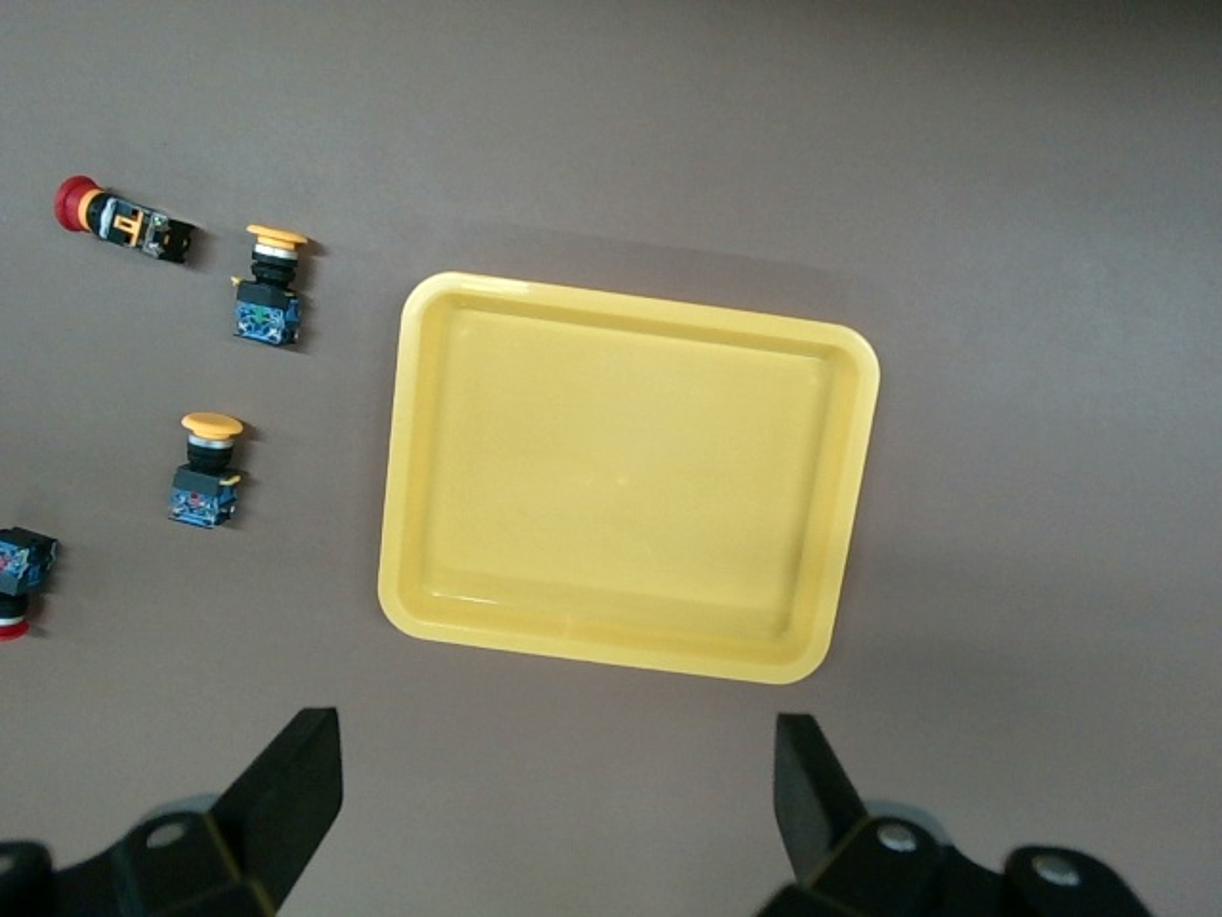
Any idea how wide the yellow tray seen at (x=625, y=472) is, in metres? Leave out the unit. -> 0.333
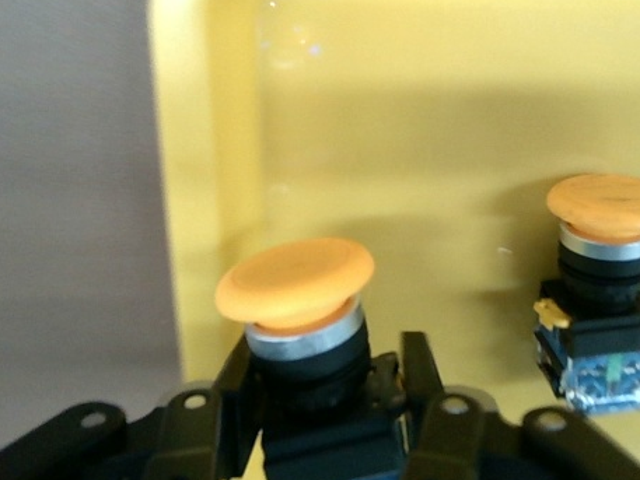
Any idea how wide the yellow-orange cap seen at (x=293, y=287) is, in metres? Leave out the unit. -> 0.039
